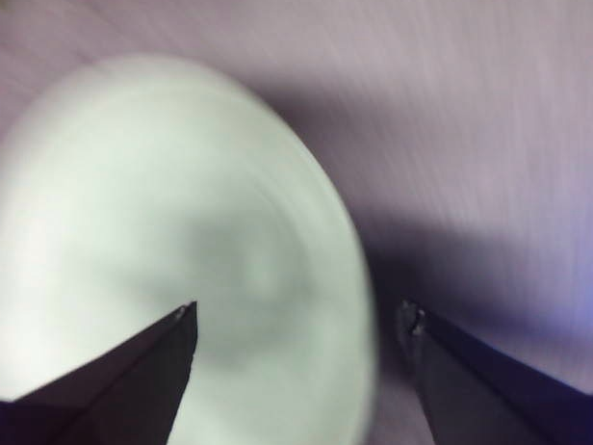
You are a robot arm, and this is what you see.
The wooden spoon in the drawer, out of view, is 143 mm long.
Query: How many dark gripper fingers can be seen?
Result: There are two dark gripper fingers in view.
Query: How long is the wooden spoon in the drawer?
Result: The wooden spoon is 143 mm long.
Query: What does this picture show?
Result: A blurry close-up shows a pale green plate on a purplish-grey surface, with dark gripper fingers at the bottom edge.
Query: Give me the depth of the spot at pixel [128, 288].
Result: 8.2 inches.
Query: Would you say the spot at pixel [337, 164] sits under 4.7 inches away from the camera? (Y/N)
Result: N.
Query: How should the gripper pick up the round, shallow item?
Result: Grip it gently by the rim
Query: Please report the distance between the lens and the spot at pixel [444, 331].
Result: 3.8 inches.
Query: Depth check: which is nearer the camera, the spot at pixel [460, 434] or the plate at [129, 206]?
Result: The spot at pixel [460, 434].
